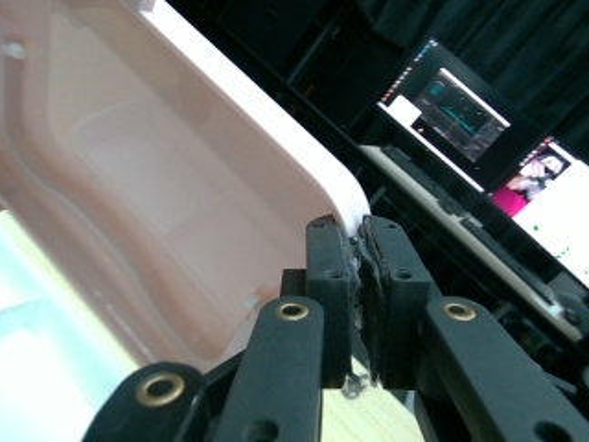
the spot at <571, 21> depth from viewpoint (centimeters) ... 172.1
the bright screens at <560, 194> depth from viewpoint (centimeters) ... 164.1
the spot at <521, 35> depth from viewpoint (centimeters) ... 178.5
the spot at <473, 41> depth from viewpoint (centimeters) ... 183.8
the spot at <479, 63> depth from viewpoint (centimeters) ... 184.5
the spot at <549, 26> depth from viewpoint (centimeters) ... 174.9
